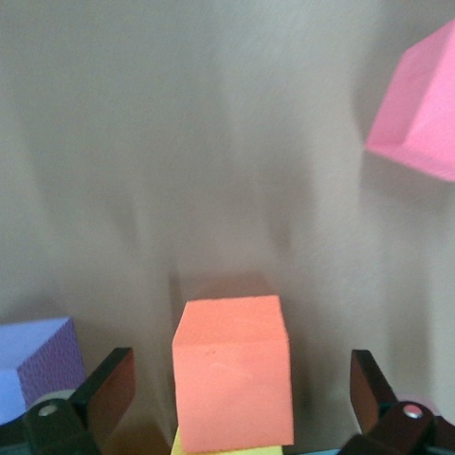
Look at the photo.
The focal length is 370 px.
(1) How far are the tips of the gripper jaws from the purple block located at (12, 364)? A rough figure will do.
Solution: Roughly 5in
